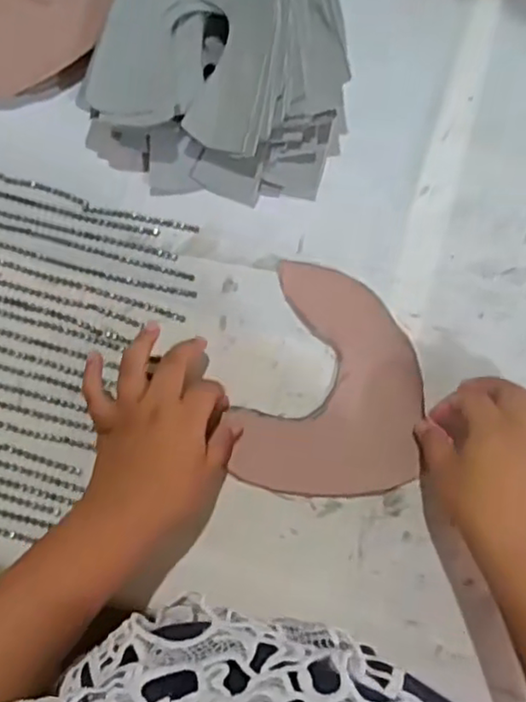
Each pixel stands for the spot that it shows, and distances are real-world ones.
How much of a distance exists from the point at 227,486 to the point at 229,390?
6.9cm

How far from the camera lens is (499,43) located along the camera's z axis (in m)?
0.542

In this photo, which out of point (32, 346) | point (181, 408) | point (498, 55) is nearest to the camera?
point (181, 408)

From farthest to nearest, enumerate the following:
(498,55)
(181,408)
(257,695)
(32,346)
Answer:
1. (498,55)
2. (32,346)
3. (181,408)
4. (257,695)

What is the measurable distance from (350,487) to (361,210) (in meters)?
0.213

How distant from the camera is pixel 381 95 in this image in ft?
1.742

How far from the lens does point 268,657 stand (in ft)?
0.845

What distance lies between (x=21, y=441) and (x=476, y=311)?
13.81 inches

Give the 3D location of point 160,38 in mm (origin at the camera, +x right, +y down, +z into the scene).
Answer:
(-78, -237, 489)

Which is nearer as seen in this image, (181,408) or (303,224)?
(181,408)

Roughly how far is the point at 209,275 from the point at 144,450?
15.8 cm

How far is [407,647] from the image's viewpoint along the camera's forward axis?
17.08 inches

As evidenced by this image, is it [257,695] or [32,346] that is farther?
[32,346]

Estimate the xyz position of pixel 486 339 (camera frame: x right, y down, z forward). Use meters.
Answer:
(0.167, -0.008, 0.490)

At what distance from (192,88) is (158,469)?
11.55 inches

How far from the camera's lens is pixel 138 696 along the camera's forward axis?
0.224 m

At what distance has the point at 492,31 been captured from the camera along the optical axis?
1.783 ft

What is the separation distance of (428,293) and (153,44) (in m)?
0.281

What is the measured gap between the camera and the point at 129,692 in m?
0.225

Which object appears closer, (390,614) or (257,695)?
(257,695)

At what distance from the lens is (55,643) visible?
0.350 metres

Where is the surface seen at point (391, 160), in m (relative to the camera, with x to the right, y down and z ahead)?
(0.102, -0.151, 0.518)

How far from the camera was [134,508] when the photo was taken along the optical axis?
38.5 centimetres
